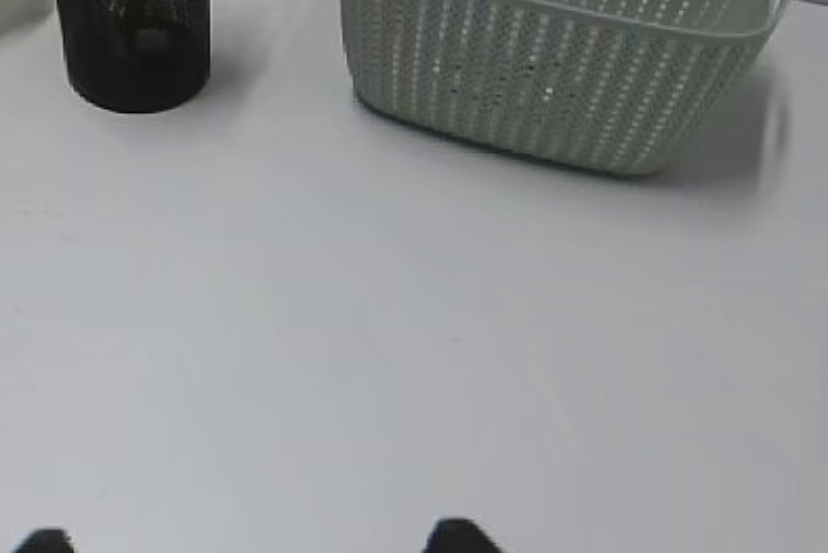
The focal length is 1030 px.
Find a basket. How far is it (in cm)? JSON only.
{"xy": [583, 47], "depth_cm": 45.0}
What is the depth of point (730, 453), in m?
0.409
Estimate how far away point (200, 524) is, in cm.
38.1
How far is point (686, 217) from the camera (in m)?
0.491
